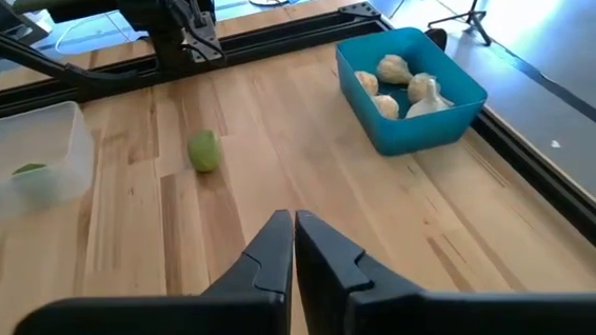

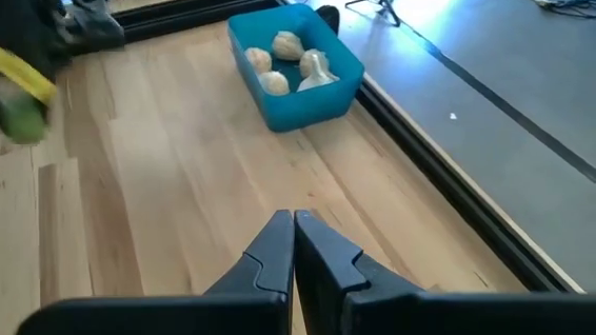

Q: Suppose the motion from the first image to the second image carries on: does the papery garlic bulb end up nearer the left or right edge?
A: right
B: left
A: B: left
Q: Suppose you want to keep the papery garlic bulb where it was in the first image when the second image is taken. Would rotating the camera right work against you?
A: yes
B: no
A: A: yes
